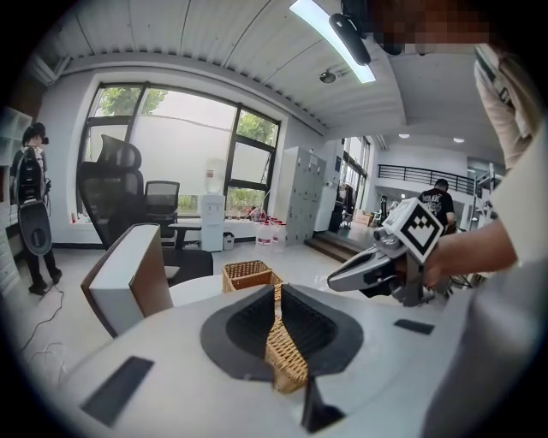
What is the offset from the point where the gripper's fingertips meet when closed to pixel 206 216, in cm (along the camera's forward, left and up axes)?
(153.0, 95.3, 11.0)

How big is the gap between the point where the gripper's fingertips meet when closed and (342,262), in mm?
2422

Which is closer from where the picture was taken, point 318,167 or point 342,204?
point 318,167

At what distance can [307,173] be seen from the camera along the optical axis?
93.06 inches

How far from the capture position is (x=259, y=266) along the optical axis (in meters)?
0.388

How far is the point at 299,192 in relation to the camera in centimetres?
235.9

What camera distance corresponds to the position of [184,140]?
5.531ft

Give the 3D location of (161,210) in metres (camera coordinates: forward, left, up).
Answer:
(1.361, 1.498, 0.133)

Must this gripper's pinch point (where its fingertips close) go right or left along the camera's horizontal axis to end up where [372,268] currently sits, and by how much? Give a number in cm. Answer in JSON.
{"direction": "right", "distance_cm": 13.3}

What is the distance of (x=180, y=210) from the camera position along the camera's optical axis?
1952mm

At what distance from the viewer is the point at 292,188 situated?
2.244 metres

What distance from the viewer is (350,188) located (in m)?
3.958

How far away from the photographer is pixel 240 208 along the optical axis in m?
2.562

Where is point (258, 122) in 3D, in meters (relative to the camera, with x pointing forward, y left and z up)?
(2.287, 0.369, 2.021)

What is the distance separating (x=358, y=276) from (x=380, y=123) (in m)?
3.257

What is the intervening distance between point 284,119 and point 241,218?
2328 mm

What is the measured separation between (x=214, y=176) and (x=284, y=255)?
165.6 cm

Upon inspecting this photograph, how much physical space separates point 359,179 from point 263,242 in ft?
19.236

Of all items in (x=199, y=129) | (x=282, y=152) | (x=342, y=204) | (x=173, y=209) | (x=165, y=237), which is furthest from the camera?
(x=342, y=204)

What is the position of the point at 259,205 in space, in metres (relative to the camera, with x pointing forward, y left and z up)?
(2.799, 0.372, 0.316)

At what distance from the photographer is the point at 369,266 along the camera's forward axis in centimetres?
16.0

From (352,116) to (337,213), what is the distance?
2.446m

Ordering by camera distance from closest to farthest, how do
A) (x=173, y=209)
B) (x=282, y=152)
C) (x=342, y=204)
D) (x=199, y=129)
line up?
(x=173, y=209) → (x=199, y=129) → (x=282, y=152) → (x=342, y=204)

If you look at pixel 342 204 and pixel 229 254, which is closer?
pixel 229 254

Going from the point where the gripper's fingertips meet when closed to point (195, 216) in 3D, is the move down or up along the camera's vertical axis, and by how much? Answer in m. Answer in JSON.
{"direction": "up", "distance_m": 0.126}

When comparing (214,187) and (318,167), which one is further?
(318,167)

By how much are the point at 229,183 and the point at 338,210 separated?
10.116 ft
